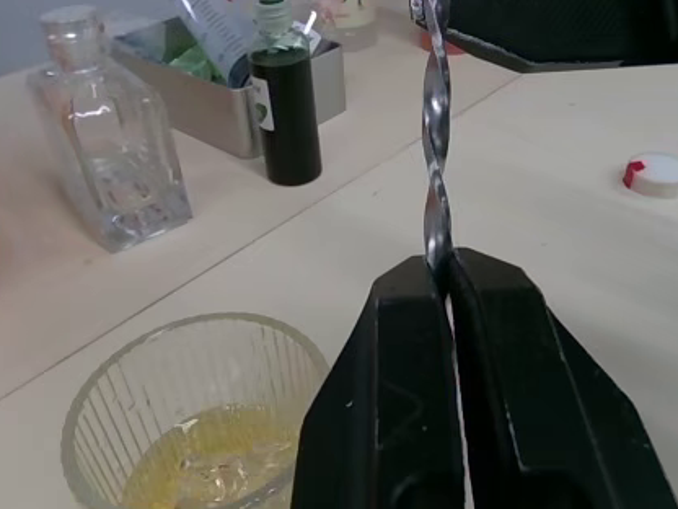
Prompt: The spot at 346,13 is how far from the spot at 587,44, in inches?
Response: 18.7 in.

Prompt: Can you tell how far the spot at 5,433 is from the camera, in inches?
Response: 11.5 in.

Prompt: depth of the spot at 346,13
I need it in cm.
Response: 58.7 cm.

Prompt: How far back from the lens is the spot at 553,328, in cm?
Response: 7.0 cm.

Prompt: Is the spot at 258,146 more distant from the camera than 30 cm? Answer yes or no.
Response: Yes.

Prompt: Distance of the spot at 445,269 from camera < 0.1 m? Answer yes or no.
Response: Yes.

